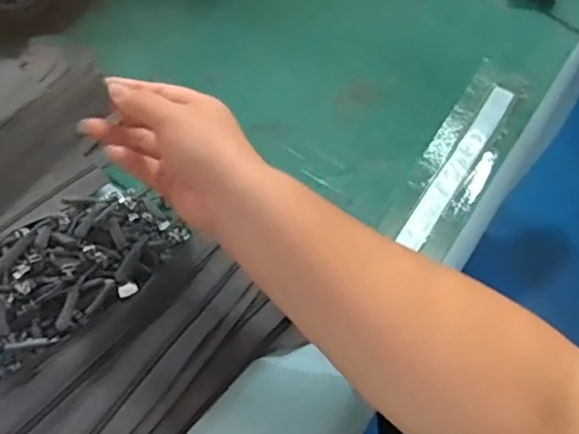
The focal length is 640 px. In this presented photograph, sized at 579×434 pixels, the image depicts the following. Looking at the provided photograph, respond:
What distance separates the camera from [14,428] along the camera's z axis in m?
0.412

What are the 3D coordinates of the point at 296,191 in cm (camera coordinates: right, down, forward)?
(0.4, -1.6, 38.4)

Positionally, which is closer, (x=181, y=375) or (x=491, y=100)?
(x=181, y=375)

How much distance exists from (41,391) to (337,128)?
11.93 inches

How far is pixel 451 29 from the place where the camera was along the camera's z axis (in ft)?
2.040

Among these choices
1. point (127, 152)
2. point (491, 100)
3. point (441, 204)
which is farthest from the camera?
point (491, 100)

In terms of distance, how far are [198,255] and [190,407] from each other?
105 mm

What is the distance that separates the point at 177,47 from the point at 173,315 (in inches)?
11.01

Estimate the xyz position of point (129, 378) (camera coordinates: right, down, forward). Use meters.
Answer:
(-0.102, 0.103, 0.429)

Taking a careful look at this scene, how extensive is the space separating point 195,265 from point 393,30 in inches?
12.48

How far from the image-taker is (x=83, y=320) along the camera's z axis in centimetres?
44.2

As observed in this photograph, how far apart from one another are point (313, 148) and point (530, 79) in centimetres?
22.4

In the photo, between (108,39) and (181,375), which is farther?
(108,39)

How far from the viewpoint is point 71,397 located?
16.63 inches

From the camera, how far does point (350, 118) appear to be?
56.3 centimetres

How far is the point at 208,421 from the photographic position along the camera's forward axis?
424 mm

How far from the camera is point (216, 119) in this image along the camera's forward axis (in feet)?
1.328

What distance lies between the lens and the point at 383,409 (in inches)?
14.51

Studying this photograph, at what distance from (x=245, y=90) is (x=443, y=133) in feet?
0.598

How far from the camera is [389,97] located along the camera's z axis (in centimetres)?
57.3

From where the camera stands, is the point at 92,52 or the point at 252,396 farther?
the point at 92,52

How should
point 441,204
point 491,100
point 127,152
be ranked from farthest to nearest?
point 491,100 > point 441,204 > point 127,152

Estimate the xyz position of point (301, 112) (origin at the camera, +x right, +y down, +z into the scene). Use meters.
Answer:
(0.011, -0.094, 0.563)
